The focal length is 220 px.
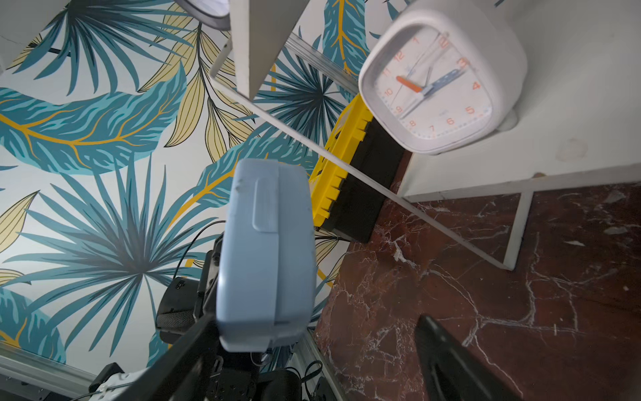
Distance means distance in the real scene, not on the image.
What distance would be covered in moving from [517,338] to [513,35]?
25.3cm

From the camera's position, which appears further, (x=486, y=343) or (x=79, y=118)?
(x=79, y=118)

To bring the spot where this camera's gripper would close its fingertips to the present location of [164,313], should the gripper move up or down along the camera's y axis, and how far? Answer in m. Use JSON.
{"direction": "down", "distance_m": 0.070}

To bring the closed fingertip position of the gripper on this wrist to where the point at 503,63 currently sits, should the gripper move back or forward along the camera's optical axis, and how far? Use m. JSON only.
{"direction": "forward", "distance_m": 0.028}

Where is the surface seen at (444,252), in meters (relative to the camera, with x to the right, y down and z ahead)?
(0.201, 0.079, 0.347)

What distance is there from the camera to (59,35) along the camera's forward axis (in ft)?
1.842

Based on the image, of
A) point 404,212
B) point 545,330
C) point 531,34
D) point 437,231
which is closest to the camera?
point 531,34

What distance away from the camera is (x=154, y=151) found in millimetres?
602

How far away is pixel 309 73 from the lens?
2.496 feet

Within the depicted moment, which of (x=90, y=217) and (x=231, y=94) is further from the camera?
(x=90, y=217)

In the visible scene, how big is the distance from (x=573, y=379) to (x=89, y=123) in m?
0.919

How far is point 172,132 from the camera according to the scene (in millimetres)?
618

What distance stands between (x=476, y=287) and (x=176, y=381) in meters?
0.328

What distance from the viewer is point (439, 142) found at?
185 millimetres

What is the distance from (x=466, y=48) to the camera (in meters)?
0.120

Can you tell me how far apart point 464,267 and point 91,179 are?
81.0 centimetres

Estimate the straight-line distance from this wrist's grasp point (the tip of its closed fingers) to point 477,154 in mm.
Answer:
153

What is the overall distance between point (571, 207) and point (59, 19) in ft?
3.464

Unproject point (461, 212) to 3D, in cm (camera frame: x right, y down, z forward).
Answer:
(23.0, 2.2, 35.4)

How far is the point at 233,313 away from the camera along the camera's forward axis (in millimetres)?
88

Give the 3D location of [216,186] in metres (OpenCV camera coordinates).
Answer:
(-0.279, -0.028, 0.641)

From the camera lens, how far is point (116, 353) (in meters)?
0.550

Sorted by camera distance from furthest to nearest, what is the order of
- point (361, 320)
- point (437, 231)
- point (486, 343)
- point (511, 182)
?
point (361, 320)
point (437, 231)
point (486, 343)
point (511, 182)

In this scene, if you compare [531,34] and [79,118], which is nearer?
[531,34]

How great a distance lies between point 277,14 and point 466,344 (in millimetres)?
357

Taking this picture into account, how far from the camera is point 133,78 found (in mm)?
602

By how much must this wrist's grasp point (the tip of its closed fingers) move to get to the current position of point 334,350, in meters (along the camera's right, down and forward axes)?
(0.042, 0.257, 0.391)
